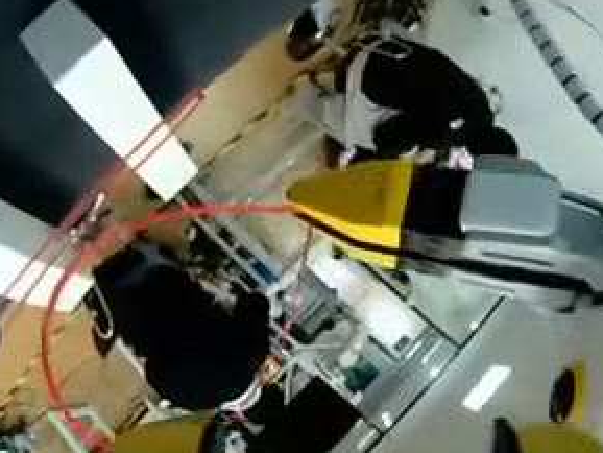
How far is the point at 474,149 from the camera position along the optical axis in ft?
5.822

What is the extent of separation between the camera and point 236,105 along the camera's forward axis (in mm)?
2112

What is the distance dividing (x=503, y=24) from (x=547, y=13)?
1.239 ft

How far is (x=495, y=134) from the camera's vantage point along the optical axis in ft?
5.720

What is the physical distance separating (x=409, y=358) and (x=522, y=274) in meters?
6.334

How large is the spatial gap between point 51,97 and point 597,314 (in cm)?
52.9

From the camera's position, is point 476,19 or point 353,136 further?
point 476,19

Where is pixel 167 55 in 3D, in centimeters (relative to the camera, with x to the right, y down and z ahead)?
(-18.0, -22.2, 53.0)

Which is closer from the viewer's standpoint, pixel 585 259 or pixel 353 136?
pixel 585 259

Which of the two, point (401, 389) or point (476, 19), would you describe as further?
point (401, 389)

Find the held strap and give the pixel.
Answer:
(211, 213)

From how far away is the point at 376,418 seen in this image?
5913 millimetres

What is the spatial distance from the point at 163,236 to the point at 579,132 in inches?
110.93

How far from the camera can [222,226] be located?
217.6cm

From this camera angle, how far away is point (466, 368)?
5528mm

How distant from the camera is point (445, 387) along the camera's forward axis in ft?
18.301

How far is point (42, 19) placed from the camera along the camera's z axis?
1.121 feet

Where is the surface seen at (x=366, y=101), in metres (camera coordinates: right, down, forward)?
(0.270, -0.541, 1.831)
